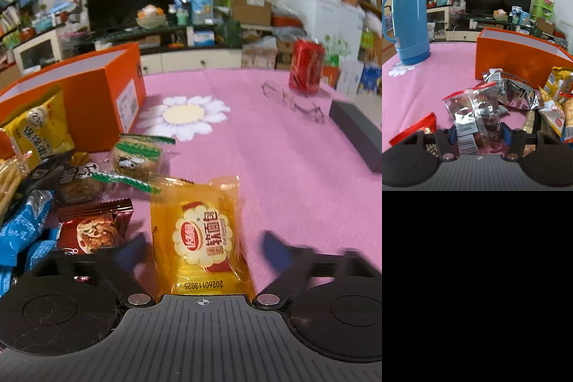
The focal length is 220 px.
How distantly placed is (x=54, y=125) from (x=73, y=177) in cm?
6.3

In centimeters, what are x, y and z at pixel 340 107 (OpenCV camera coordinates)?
(22.2, -12.5, 25.6)

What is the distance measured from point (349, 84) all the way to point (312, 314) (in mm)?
2009

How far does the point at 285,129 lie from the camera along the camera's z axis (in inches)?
10.39

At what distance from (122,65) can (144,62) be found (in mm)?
1292

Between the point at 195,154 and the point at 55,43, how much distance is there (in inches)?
67.93

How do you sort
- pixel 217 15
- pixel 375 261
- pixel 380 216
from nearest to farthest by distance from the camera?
pixel 375 261, pixel 380 216, pixel 217 15

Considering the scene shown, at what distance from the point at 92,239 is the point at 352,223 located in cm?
21.2

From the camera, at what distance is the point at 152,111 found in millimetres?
316

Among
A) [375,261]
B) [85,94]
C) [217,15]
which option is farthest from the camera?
[217,15]

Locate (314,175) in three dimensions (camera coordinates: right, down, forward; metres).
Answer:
(0.127, -0.015, 0.201)

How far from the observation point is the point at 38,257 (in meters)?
0.13

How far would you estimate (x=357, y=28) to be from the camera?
99.8 centimetres

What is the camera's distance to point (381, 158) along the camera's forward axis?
0.18 metres

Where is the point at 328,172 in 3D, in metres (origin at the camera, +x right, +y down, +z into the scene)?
(0.147, -0.019, 0.203)

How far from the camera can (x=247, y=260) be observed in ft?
0.48

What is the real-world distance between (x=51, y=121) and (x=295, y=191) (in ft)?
0.81

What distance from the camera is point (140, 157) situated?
0.643 feet

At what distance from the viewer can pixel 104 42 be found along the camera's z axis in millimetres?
1208

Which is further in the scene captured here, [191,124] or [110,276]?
[191,124]

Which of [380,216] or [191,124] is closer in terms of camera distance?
[380,216]

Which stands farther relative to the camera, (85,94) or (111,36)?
(111,36)

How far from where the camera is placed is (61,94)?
178 mm
